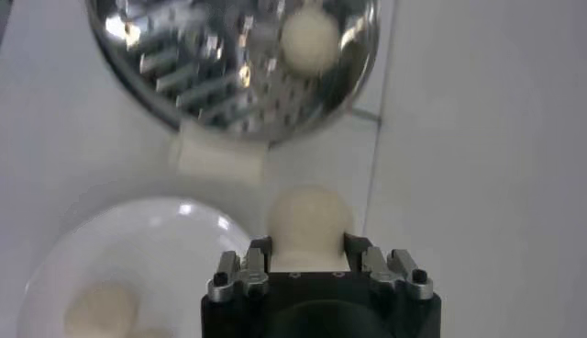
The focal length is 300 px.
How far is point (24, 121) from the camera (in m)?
0.378
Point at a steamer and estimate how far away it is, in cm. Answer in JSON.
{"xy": [229, 63], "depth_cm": 34.0}
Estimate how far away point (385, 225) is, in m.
0.590
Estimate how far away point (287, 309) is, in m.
0.136
